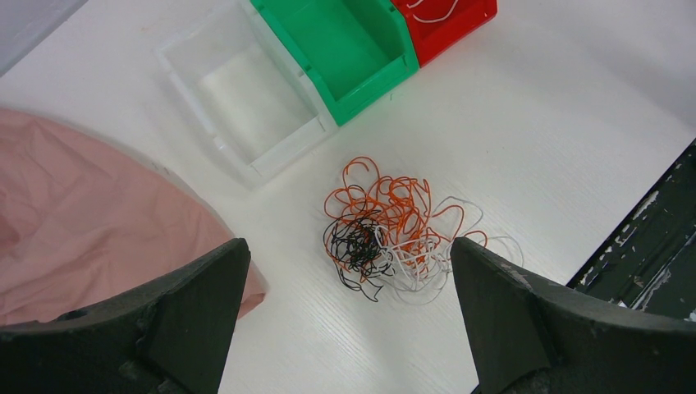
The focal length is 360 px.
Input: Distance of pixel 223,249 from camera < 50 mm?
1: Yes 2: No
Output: 2
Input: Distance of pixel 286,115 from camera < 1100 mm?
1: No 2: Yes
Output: 2
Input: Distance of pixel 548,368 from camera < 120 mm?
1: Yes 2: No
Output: 1
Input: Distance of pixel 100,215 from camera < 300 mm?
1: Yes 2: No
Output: 2
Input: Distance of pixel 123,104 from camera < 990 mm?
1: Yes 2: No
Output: 1
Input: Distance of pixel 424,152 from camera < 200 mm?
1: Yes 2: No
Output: 2
